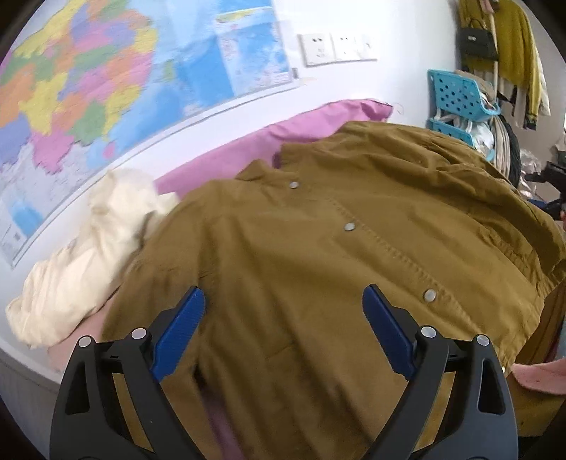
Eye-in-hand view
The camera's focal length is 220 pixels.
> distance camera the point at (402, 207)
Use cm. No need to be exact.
Estimated at 26 cm.
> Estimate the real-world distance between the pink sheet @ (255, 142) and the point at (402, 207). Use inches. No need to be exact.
roughly 12 in
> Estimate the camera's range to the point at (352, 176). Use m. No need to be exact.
Looks like 0.34 m.
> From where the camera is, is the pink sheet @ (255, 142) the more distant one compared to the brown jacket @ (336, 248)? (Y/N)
Y
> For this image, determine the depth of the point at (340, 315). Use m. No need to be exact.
0.19 m from the camera.
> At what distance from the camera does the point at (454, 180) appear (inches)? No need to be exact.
Roughly 9 in.
